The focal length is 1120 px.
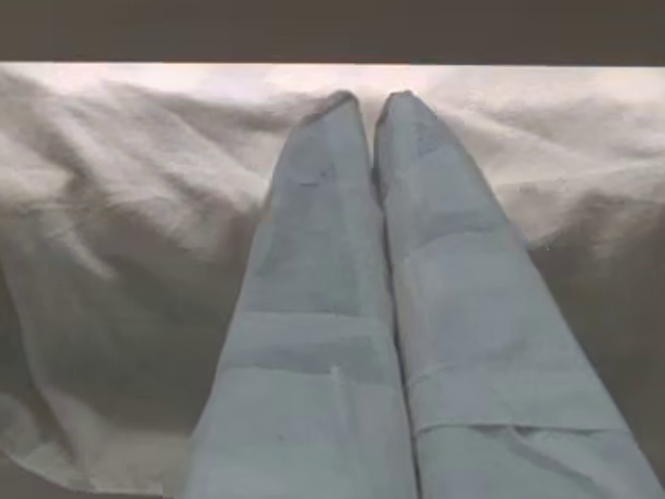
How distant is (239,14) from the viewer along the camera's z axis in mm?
590

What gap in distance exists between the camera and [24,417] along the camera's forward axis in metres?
0.918

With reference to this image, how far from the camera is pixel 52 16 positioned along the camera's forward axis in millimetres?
596

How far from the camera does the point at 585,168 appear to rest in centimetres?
86.4

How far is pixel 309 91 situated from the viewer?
884mm

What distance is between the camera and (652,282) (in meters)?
0.851

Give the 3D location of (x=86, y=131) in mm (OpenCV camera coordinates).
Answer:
(-202, -97, 893)

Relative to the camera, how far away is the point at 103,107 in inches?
35.43

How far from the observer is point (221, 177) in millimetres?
884

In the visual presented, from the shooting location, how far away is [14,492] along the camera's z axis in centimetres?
92.8
